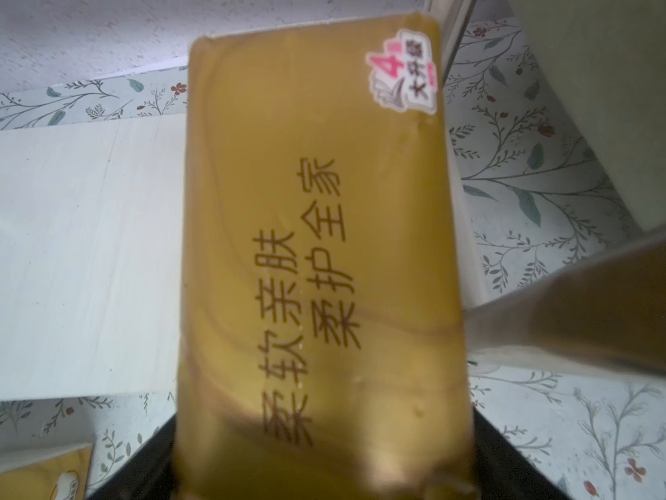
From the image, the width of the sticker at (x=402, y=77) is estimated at 1.9 cm.
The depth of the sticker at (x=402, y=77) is 7.6 cm.
